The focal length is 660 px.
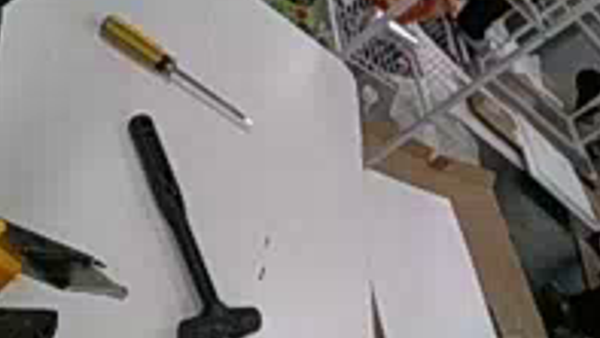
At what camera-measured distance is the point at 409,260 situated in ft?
6.986

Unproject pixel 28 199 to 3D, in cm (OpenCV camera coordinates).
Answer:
(-19.2, 2.1, 46.5)

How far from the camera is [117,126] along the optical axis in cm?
56.5

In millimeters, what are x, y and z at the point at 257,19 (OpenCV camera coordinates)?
(-55, -191, 837)

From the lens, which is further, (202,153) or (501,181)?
(501,181)

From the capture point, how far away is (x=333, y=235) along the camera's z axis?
27.41 inches

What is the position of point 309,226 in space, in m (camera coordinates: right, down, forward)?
(0.009, 0.058, 0.677)

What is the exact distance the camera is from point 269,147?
2.312 ft

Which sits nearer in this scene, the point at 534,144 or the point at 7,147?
the point at 7,147

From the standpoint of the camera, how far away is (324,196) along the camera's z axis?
72.4 cm

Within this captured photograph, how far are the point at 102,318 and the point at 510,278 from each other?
7.560 feet

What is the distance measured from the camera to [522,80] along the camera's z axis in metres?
4.249

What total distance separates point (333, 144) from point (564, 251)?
9.048ft

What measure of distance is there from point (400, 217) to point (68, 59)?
1.777m

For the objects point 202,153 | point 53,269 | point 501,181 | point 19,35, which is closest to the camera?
point 53,269

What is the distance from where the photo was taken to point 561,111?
4521mm

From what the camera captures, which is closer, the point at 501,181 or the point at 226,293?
the point at 226,293

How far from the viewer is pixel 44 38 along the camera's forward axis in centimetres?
56.0

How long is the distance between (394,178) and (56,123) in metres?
1.933

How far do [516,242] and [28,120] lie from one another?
267.7 cm

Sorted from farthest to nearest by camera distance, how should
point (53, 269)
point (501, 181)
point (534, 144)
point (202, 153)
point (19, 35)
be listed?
point (534, 144)
point (501, 181)
point (202, 153)
point (19, 35)
point (53, 269)

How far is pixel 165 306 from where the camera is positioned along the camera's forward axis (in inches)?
19.65

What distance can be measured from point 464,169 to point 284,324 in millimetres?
2302
